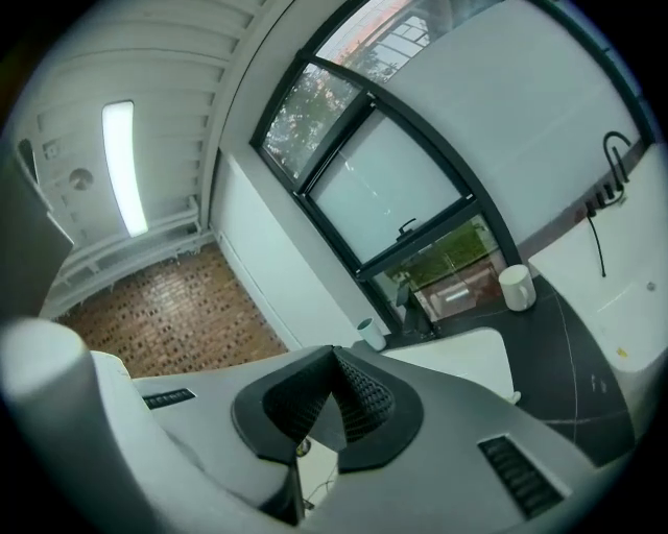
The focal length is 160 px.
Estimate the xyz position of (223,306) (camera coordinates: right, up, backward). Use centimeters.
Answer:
(-210.7, -76.1, -267.6)

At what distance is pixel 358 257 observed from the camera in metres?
1.66

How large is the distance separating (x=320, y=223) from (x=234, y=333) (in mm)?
2614

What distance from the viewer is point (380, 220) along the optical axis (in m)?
1.40

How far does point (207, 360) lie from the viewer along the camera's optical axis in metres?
2.12

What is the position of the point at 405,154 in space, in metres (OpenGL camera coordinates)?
(0.611, 0.939, -1.088)

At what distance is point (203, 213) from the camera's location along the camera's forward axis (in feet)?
7.96

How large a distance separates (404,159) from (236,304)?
3462 millimetres

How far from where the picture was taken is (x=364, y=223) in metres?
1.49

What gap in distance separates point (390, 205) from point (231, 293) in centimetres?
316.8

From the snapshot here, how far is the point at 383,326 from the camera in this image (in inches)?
60.78

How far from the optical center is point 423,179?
1.09 meters

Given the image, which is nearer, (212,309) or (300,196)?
(300,196)

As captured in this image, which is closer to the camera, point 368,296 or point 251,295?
point 368,296

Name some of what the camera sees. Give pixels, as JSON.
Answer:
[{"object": "sink", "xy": [458, 359]}]

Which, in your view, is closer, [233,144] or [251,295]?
[233,144]

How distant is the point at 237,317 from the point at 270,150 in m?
2.91

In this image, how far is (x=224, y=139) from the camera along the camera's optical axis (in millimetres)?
1538
